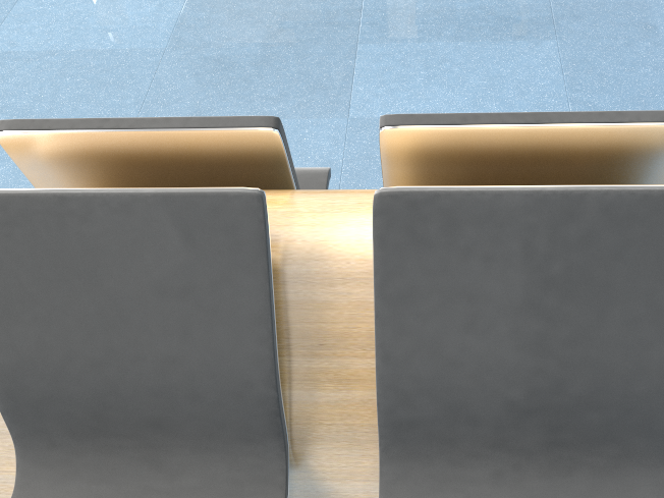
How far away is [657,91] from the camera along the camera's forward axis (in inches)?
121

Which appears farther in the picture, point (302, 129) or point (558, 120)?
point (302, 129)

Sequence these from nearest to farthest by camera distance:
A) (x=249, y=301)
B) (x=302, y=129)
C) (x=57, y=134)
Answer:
(x=249, y=301) → (x=57, y=134) → (x=302, y=129)

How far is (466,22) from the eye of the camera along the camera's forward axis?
3508 mm

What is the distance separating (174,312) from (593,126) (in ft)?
2.37

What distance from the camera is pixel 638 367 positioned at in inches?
54.2

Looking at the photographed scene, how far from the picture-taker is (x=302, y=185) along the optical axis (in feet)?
7.07

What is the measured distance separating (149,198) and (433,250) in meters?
0.43

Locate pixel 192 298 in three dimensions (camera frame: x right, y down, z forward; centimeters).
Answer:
(-22, 8, 142)

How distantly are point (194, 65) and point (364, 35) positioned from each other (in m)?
0.65

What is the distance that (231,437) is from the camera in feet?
5.05

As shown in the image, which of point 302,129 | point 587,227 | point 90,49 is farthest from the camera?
point 90,49

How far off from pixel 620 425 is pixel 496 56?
2120mm

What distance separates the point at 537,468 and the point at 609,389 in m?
0.20

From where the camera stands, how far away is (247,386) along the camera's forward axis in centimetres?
146

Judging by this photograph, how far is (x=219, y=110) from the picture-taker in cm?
318

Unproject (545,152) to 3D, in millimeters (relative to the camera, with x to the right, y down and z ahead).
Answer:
(354, -160, 1506)

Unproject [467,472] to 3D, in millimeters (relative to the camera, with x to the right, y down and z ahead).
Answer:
(232, 380, 1517)

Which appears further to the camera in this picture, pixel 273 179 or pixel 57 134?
pixel 273 179

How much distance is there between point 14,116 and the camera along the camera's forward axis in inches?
128

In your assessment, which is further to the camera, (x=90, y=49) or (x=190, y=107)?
(x=90, y=49)

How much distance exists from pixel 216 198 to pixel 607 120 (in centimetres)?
62

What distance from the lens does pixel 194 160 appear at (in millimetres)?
1587
